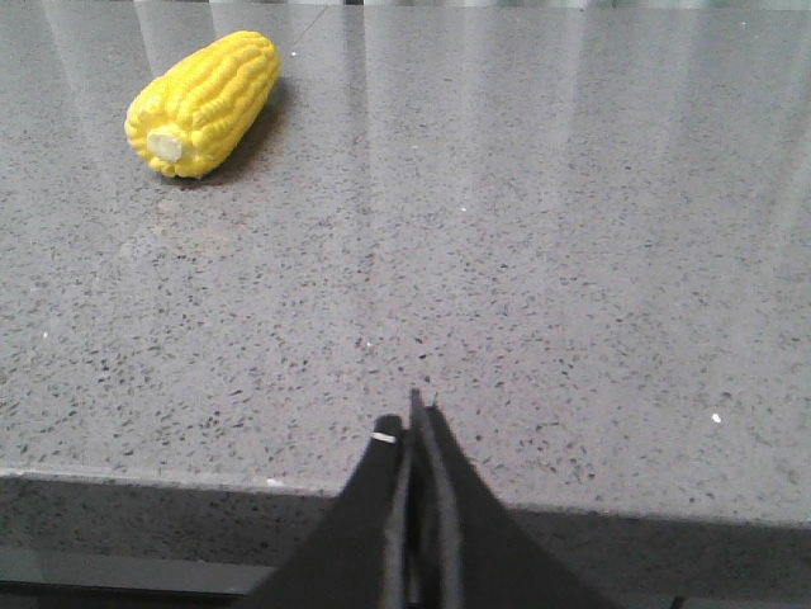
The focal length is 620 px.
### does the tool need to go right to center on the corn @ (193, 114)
no

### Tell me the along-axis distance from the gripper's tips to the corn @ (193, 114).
The corn @ (193, 114) is 21 cm ahead.

